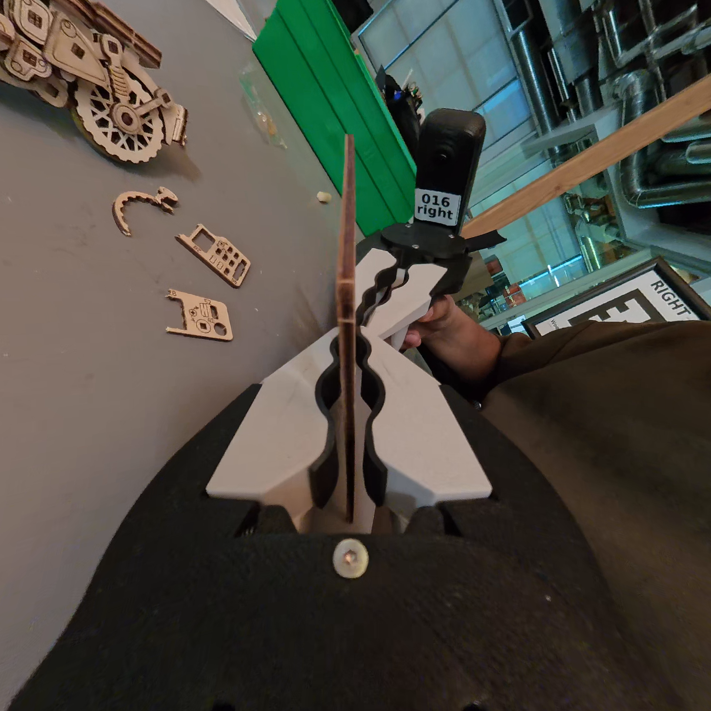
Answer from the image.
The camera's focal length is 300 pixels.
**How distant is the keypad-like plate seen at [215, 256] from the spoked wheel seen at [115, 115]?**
about 0.066 metres

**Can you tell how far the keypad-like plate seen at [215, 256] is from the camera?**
about 0.166 metres

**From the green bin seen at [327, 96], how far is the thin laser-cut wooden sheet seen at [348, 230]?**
about 0.423 metres

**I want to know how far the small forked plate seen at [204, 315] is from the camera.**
about 0.143 metres

